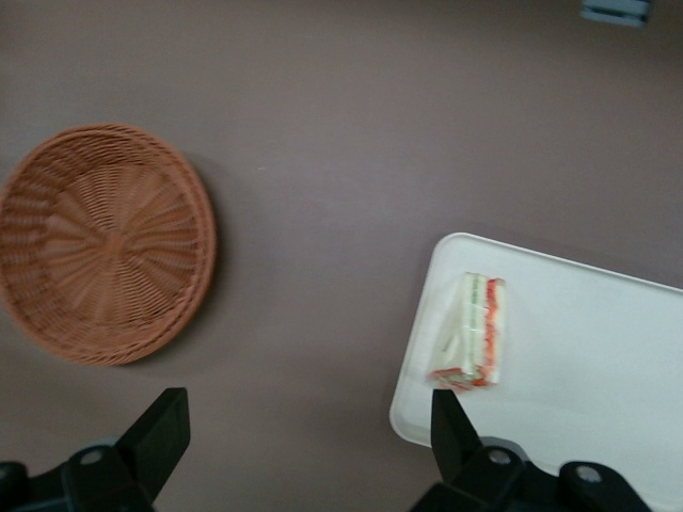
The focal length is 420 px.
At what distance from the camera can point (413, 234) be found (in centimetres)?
51.9

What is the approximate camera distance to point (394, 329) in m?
0.519

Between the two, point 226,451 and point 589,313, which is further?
point 226,451

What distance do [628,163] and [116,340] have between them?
2.188 ft

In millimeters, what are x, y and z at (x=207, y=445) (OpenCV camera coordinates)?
(-178, 239, 535)

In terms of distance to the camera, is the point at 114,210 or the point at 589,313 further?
the point at 114,210

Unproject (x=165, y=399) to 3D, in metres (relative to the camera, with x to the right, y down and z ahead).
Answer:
(-0.058, 0.045, 0.135)

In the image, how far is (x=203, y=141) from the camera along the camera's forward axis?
541mm

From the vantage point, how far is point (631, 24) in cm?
50.2

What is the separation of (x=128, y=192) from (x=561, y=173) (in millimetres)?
549

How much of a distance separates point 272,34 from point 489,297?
17.06 inches

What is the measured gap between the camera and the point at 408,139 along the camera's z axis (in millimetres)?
521

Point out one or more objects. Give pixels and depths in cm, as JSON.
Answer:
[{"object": "sandwich", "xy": [475, 334], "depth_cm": 45.0}, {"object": "tray", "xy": [576, 364], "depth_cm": 49.9}, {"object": "basket", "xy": [101, 243], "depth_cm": 53.9}]

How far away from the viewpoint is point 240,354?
0.533m

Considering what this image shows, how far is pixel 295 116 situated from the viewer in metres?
0.533

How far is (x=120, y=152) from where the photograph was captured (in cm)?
52.2

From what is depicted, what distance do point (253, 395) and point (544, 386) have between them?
36.2 cm
